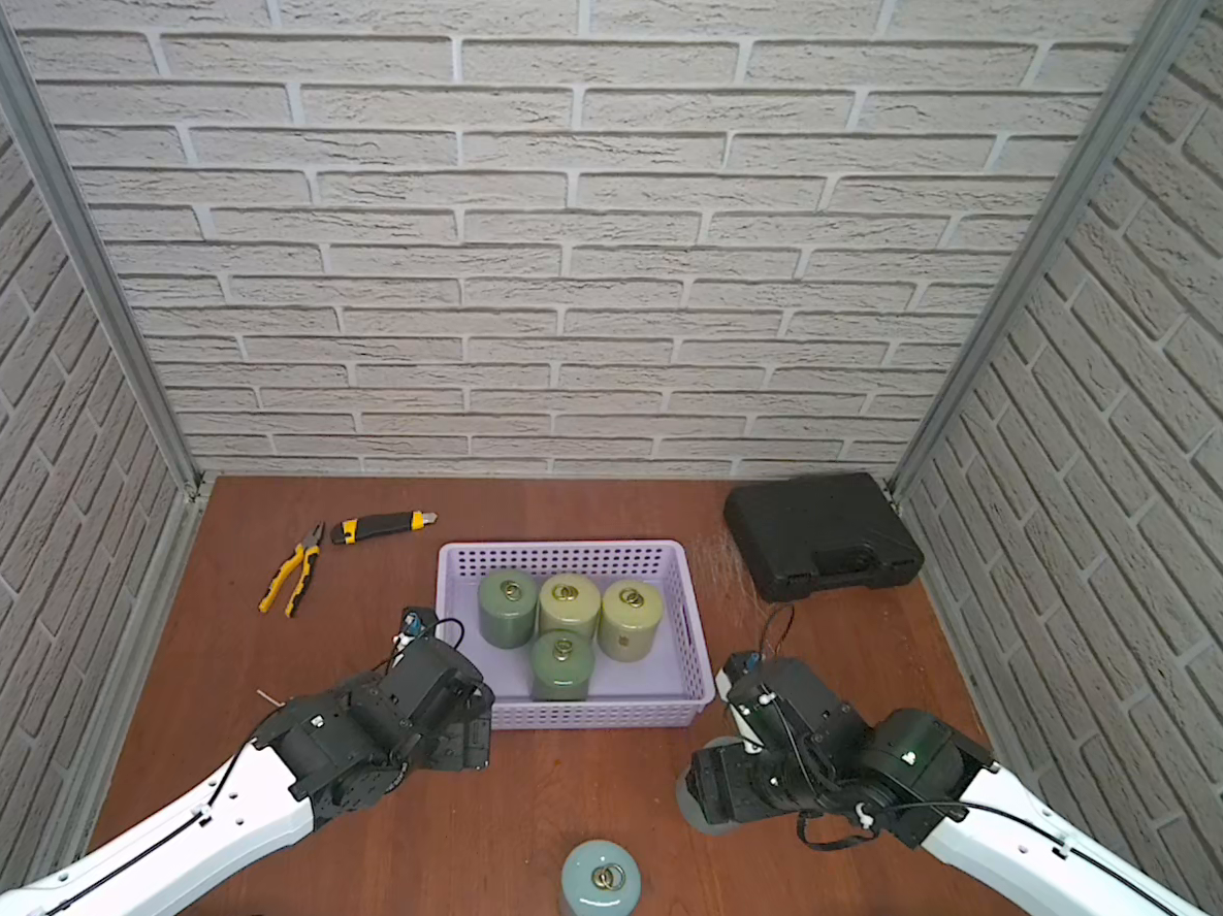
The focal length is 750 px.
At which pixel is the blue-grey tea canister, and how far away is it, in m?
(603, 881), 0.747 m
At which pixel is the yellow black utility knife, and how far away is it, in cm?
(350, 531), 113.6 cm
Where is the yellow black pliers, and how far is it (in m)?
(306, 554), 1.109 m
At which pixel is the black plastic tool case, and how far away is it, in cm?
(795, 537), 108.1 cm
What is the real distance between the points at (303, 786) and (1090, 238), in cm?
103.8
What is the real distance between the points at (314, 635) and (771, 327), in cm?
77.8
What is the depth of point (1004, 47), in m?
0.78
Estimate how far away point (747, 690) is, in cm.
58.0
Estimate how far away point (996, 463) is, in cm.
103.9
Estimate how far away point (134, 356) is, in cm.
105.0
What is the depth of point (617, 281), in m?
1.00
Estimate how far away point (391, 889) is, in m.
0.84
